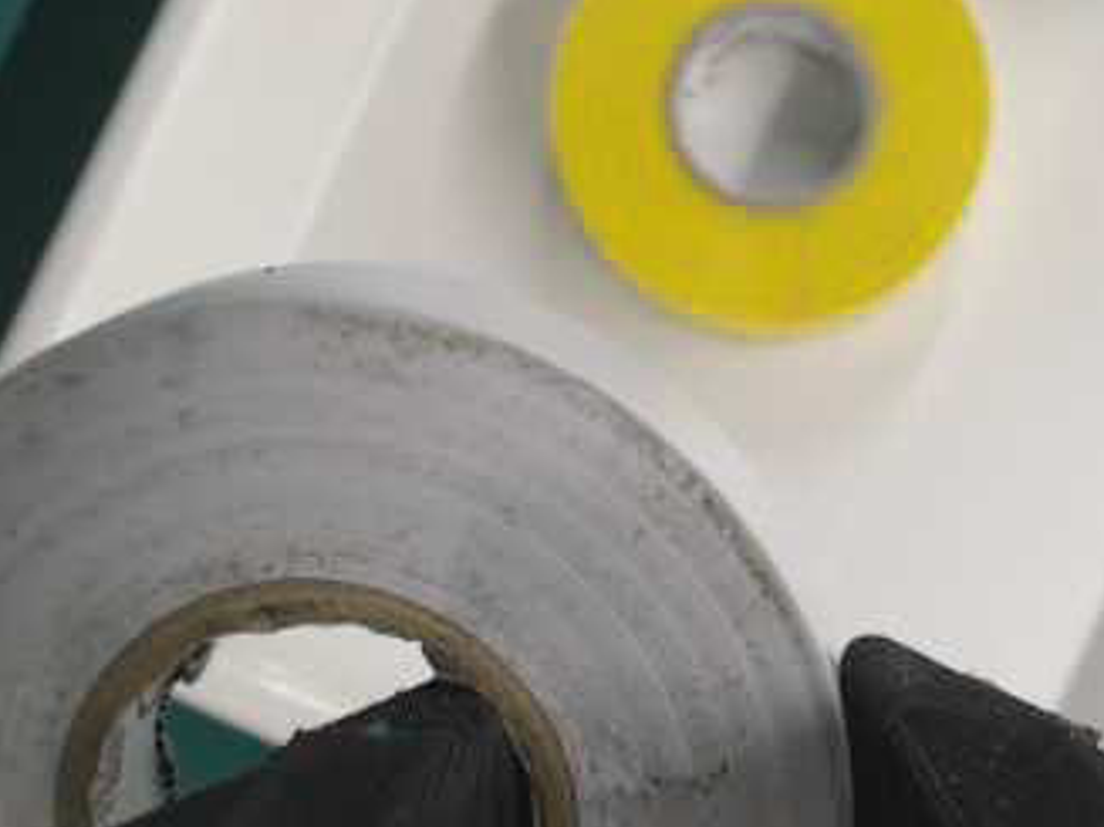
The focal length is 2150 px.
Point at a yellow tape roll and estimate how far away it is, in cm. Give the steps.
Location: (754, 248)
Edges: (552, 111), (987, 111)
Span in the image = 987 - 552 = 435 px
Real span ≈ 7.3 cm
Depth = focal length × real span / span in the image = 2150 × 7.3 / 435 = 36.1 cm
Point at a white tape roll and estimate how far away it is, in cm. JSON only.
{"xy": [305, 443], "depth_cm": 13.7}
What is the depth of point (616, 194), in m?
0.361
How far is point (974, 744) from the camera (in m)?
0.134
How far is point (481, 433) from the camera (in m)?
0.136
